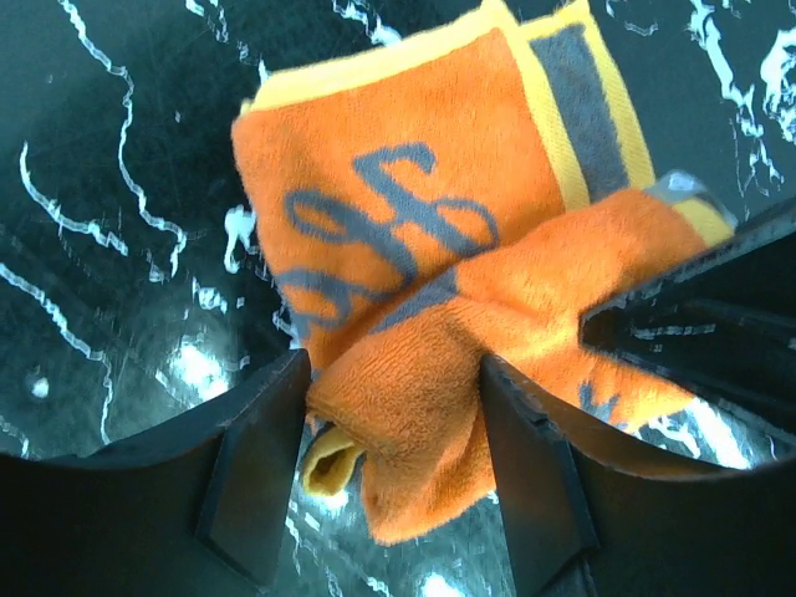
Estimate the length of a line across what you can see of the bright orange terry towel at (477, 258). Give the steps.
True span ≈ 12.8 cm
Edge pixels: (294, 323), (686, 185)
Span in pixels = sqrt((686 - 294)^2 + (323 - 185)^2) = 416 px
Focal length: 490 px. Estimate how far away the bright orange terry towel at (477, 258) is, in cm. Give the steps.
Depth = focal length * true span / span in pixels = 490 * 12.8 / 416 = 15.1 cm
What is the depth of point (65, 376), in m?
0.16
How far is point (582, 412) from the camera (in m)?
0.10
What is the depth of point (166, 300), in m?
0.16
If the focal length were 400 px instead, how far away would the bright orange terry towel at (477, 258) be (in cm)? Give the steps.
Depth = focal length * true span / span in pixels = 400 * 12.8 / 416 = 12.3 cm
